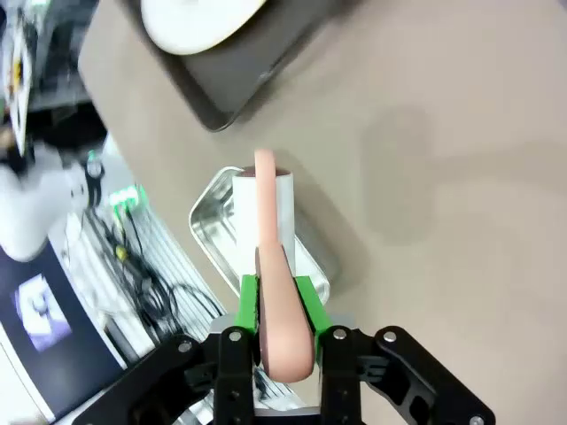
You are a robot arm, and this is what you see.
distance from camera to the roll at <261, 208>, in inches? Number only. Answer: 7.1
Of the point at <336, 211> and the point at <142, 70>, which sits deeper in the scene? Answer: point at <142, 70>
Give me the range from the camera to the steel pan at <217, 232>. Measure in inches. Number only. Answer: 16.6
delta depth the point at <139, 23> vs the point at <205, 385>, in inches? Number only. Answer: 11.7
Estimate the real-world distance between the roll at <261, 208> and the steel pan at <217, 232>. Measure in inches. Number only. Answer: 10.0
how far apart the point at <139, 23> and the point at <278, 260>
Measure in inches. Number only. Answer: 17.9
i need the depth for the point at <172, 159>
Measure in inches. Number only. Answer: 18.3
